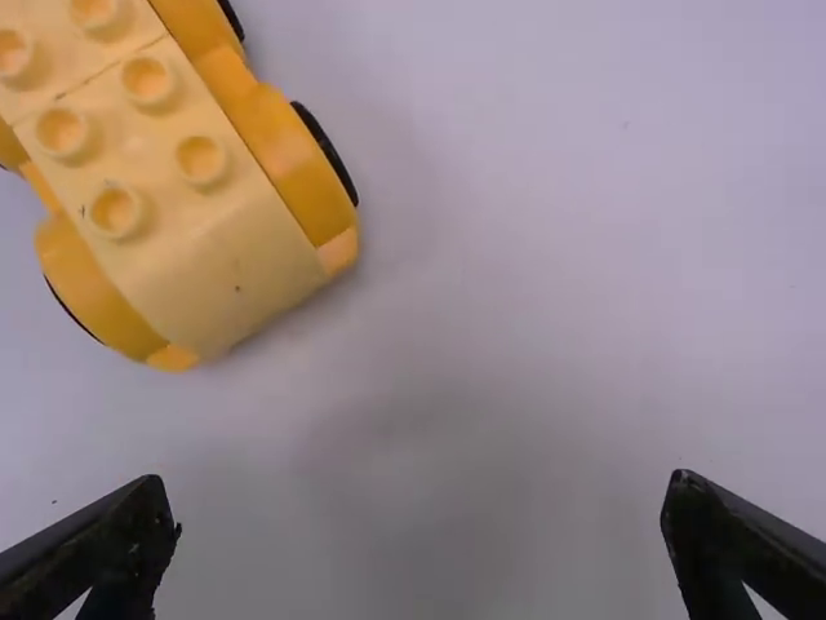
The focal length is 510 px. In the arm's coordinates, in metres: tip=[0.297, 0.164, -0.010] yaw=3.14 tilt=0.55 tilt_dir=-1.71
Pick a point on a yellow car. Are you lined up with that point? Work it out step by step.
Yellow car: pixel (196, 193)
Where the gripper would land: (408, 468)
Error right in the picture ≈ -0.038 m
Error up in the picture ≈ 0.055 m
Picture right, in the arm's axes = (cos(yaw), sin(yaw)) = (cos(3.14), sin(3.14)) = (-1.000, 0.002)
Picture up, in the arm's axes = (-sin(yaw), cos(yaw)) = (-0.002, -1.000)
Move = error right × picture right + error up × picture up = -0.038 × (-1.000, 0.002) + 0.055 × (-0.002, -1.000) = (0.038, -0.055) m
Target = tip + move = (0.297, 0.164) + (0.038, -0.055) = (0.335, 0.109) m
Length of the move = √(0.038² + (-0.055)²) = 0.067 m
Lined up (within 0.02 m)? 0.067 ≥ 0.02, so no
